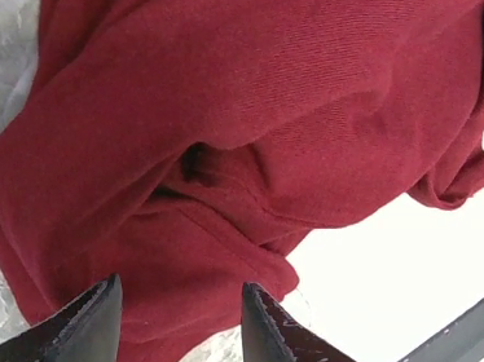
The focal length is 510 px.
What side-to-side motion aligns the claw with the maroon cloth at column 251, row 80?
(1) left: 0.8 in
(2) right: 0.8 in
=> 2
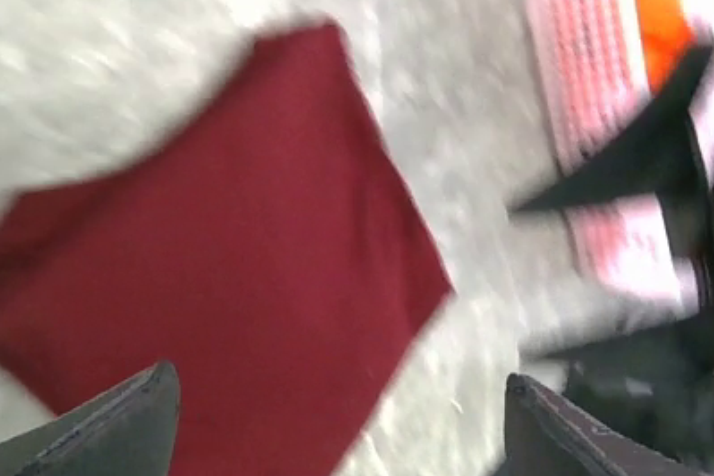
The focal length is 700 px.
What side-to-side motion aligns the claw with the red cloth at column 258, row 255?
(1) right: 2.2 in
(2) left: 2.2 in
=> 2
